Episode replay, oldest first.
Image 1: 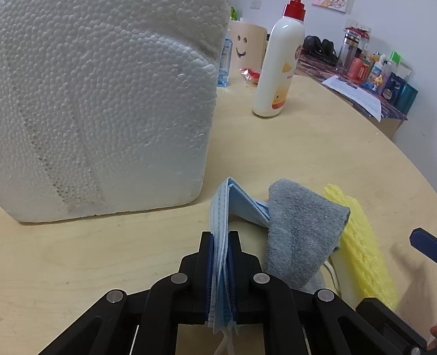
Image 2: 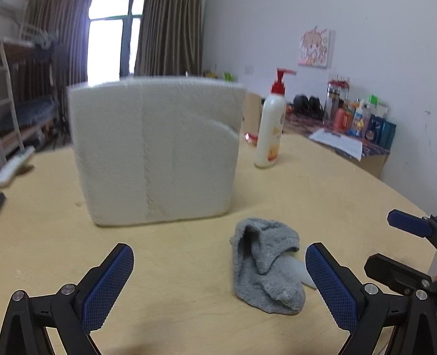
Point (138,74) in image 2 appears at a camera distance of 298.7 centimeters.
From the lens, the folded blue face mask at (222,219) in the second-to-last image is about 10.4 centimeters away.
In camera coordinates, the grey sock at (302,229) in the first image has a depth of 10.2 centimeters.
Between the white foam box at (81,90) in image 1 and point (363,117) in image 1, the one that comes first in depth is the white foam box at (81,90) in image 1.
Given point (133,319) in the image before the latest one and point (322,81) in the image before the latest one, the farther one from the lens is point (322,81) in the image before the latest one.
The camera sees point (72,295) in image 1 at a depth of 9.5 centimeters.
